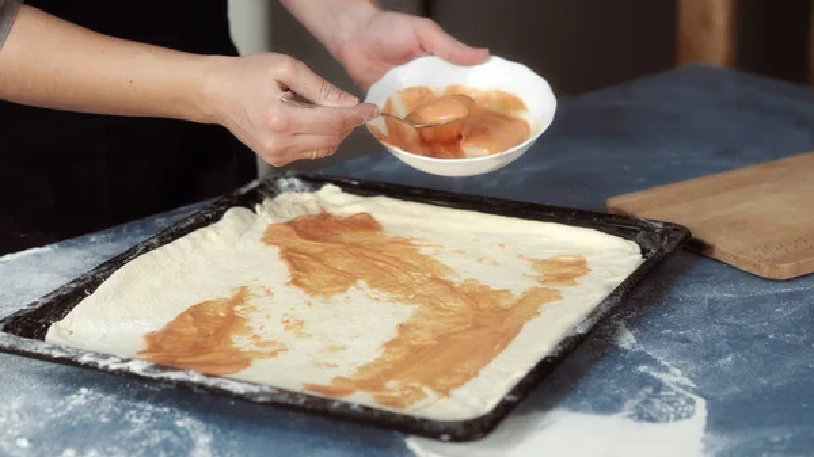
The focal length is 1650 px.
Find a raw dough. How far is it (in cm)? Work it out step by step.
Pixel: (352, 308)
Edges: (50, 328), (641, 259)
Size in pixels = √((641 − 50)² + (328 − 259)²) = 595 px
Physical size ≈ 47.9 cm
Distance = focal length × physical size / size in pixels = 1650 × 47.9 / 595 = 132.8 cm
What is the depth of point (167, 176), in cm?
170.9
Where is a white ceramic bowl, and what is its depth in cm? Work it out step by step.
Pixel: (474, 79)
Edges: (365, 101), (555, 107)
Size in pixels = √((555 − 365)² + (107 − 101)²) = 190 px
Physical size ≈ 17.4 cm
Distance = focal length × physical size / size in pixels = 1650 × 17.4 / 190 = 151.1 cm
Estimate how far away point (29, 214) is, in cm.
163.1
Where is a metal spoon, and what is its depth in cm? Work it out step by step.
Pixel: (309, 105)
Edges: (280, 98), (459, 120)
Size in pixels = √((459 − 280)² + (120 − 98)²) = 180 px
Physical size ≈ 14.6 cm
Distance = focal length × physical size / size in pixels = 1650 × 14.6 / 180 = 133.8 cm
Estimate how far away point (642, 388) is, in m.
1.223
